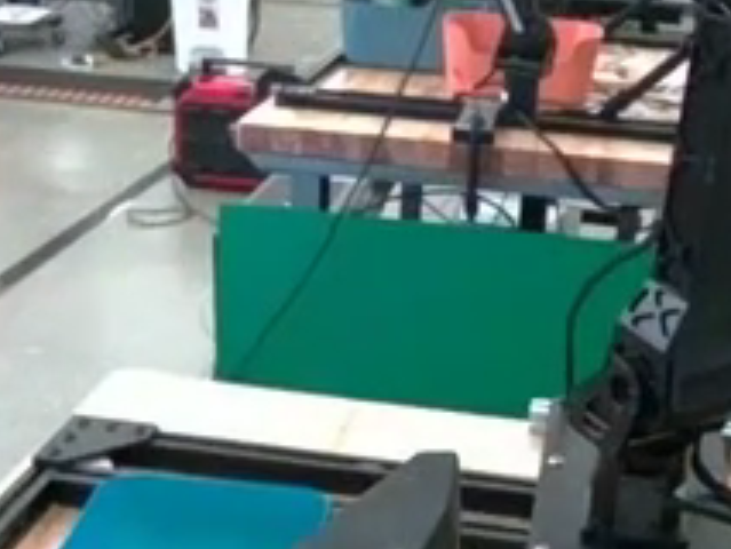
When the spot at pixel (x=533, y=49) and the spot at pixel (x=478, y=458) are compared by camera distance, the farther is the spot at pixel (x=533, y=49).
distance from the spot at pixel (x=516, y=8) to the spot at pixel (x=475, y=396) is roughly 0.60 m
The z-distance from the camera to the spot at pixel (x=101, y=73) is 5.53 m.
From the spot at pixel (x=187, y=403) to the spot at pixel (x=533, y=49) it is 1.12 m.
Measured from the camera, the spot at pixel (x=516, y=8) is 1.73 m away.
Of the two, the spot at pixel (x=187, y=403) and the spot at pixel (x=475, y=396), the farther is the spot at pixel (x=475, y=396).
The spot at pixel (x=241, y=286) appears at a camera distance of 1.79 m.
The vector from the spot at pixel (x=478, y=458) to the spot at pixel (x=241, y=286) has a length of 1.07 m.
